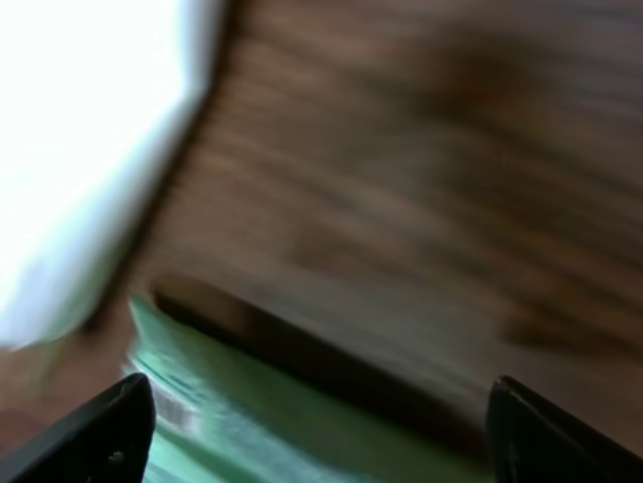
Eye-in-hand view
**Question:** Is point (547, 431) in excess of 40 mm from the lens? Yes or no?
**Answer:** yes

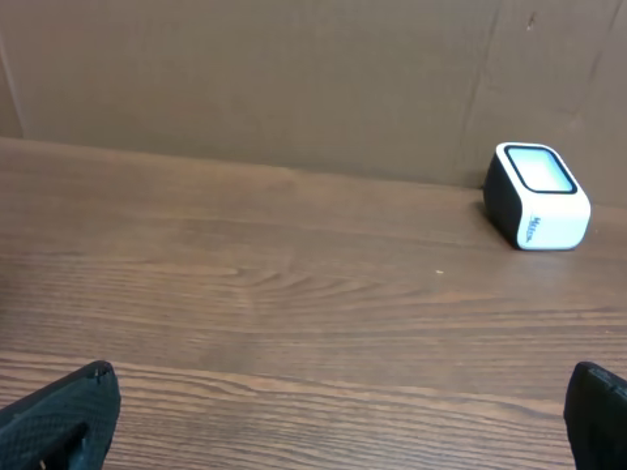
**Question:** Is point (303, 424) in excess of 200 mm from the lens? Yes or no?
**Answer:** yes

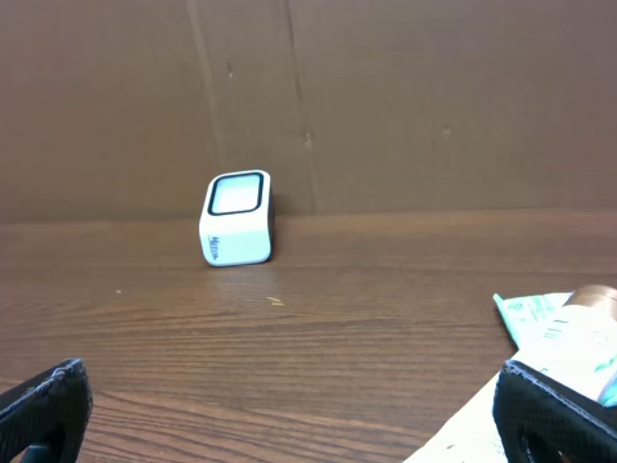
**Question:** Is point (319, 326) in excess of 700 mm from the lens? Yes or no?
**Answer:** no

